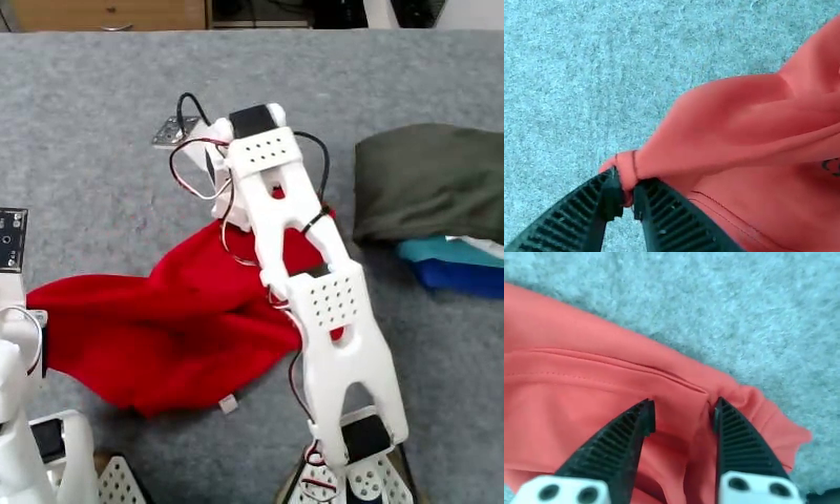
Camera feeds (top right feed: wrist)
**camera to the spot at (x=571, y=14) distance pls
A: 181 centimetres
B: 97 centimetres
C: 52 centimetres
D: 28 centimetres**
D

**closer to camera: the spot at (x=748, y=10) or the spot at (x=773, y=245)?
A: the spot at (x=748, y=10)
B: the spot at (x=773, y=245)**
B

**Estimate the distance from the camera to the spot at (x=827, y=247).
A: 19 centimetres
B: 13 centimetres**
A

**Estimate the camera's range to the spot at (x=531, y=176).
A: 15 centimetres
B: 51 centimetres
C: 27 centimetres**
C

